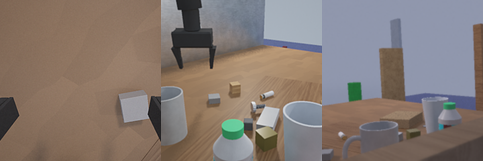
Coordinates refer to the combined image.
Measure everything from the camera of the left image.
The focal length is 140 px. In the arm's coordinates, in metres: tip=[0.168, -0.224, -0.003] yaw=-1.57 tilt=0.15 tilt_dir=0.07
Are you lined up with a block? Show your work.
Block: at (134, 106)
Where the gripper would land: (91, 70)
Error right in the picture ~ 0.053 m
Error up in the picture ~ -0.041 m
Picture right, in the arm's axes = (cos(yaw), sin(yaw)) = (cos(-1.57), sin(-1.57)) = (0.001, -1.000)
Picture up, in the arm's axes = (-sin(yaw), cos(yaw)) = (1.000, 0.001)
Move = error right * picture right + error up * picture up = 0.053 * (0.001, -1.000) + (-0.041) * (1.000, 0.001) = (-0.041, -0.053) m
New position = tip + move = (0.168, -0.224) + (-0.041, -0.053) = (0.127, -0.277) m
Length of the move = sqrt((-0.041)**2 + (-0.053)**2) = 0.067 m
Lined up (within 0.02 m)? 0.067 >= 0.02, so no
